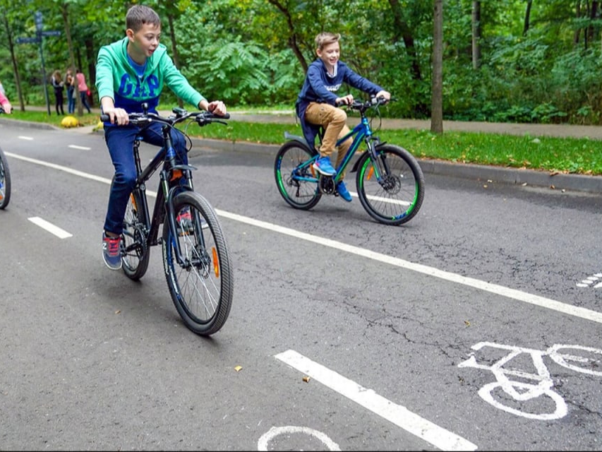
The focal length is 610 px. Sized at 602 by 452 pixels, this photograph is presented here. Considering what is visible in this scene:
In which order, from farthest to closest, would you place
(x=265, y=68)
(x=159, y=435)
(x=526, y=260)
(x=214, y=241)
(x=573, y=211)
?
(x=265, y=68) → (x=573, y=211) → (x=526, y=260) → (x=214, y=241) → (x=159, y=435)

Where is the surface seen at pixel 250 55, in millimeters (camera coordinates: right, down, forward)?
(-2522, -8431, 30241)

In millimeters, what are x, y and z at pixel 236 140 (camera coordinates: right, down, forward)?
(-1511, -1991, 14181)

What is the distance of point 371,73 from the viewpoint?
58.0ft

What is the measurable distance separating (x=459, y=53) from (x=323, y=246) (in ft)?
46.2

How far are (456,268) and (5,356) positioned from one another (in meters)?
3.42

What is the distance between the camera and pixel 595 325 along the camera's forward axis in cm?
393

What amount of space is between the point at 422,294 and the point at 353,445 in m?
1.99

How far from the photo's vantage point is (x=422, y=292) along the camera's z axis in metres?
4.59

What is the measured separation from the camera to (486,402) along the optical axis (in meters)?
3.06

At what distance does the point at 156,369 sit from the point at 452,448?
1.71 m

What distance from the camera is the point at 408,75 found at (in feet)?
54.6

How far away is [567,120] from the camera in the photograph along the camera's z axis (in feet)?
47.1

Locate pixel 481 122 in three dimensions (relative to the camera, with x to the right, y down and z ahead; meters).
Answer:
(4.39, -2.52, 15.08)

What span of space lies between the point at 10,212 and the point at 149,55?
4681mm

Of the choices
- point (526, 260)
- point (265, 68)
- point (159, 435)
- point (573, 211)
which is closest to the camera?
point (159, 435)

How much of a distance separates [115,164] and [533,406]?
10.2ft

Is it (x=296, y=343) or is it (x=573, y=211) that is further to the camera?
(x=573, y=211)

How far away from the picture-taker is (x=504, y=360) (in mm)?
3476

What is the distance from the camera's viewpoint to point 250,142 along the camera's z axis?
13710 millimetres

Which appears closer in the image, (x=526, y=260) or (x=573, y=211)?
(x=526, y=260)

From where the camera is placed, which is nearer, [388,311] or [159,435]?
[159,435]

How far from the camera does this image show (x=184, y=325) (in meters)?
4.13
